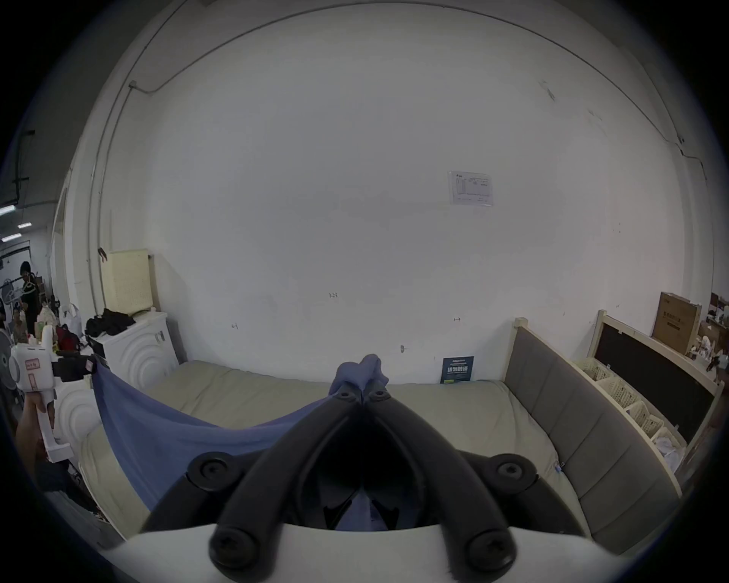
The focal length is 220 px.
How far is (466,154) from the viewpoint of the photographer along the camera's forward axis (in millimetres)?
832

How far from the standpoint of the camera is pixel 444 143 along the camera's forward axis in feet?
2.73

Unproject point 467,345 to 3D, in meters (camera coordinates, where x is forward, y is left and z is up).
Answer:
(1.025, -0.536, -0.283)

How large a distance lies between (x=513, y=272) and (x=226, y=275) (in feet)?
5.11

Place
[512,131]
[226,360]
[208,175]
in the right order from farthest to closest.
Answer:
[226,360] > [208,175] > [512,131]

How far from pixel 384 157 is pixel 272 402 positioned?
1.27m

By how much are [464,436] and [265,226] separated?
1302 millimetres

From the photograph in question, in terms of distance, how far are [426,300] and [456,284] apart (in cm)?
16.3

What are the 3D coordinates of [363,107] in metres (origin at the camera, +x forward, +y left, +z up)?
(0.826, 0.004, 0.929)

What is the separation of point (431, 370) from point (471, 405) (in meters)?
0.30

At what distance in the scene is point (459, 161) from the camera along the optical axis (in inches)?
33.30

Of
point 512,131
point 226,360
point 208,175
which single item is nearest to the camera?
point 512,131

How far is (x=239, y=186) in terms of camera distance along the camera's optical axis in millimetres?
972

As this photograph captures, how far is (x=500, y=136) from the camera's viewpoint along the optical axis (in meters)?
0.77

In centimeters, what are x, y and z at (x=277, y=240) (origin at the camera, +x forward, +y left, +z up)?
(101.3, 43.8, 26.1)

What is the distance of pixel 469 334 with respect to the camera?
1013 millimetres

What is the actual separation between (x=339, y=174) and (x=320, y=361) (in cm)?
96.8

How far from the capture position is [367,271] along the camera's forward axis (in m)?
1.00

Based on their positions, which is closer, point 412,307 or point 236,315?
point 412,307

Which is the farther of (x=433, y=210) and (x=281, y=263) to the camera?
(x=281, y=263)

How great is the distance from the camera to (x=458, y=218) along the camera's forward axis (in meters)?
0.91

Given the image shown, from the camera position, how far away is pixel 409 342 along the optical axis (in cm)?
105.2

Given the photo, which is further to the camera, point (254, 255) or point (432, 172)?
point (254, 255)
